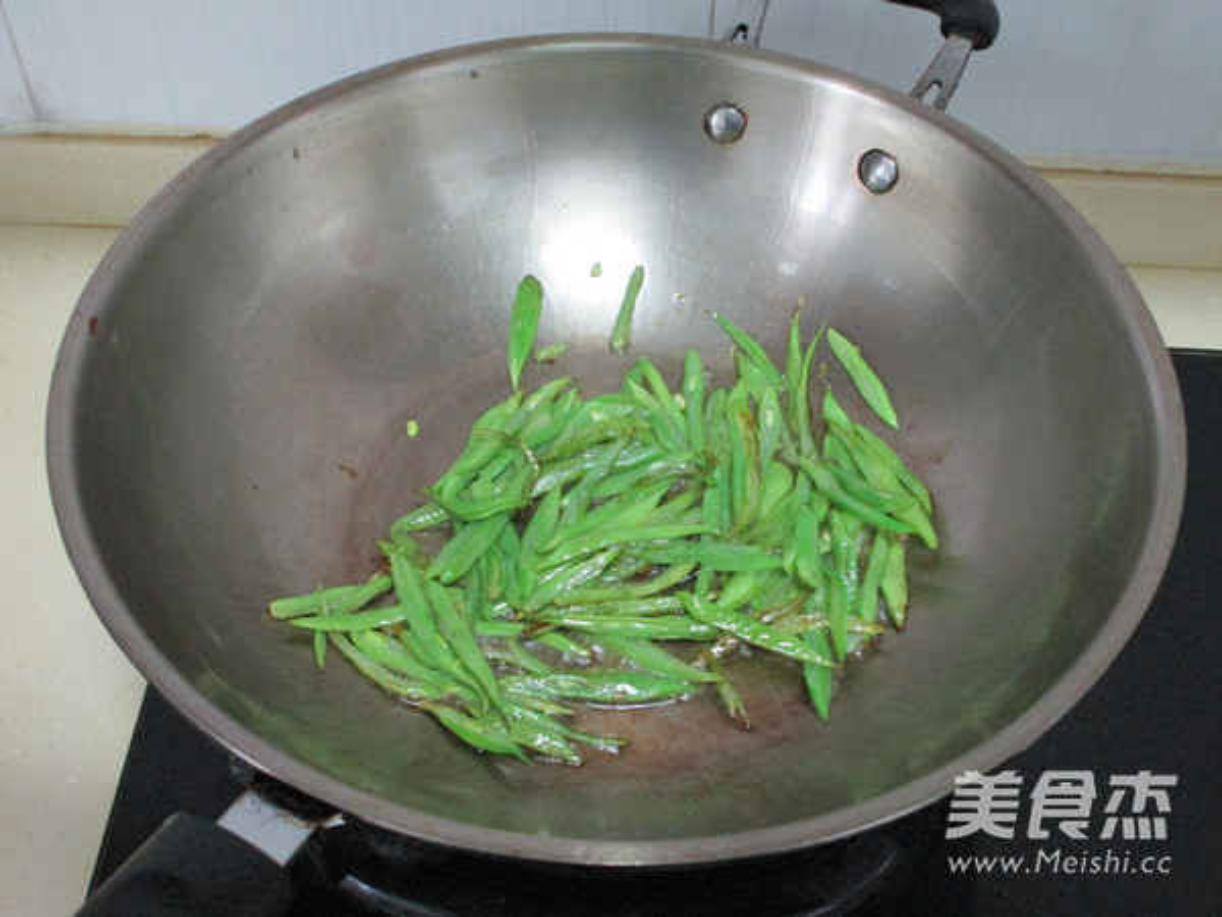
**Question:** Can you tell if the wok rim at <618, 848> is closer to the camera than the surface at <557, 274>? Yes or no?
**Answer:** yes

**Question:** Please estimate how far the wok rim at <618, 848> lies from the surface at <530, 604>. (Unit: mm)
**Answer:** approx. 152 mm

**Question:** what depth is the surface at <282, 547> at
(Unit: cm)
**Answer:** approx. 65.2 cm

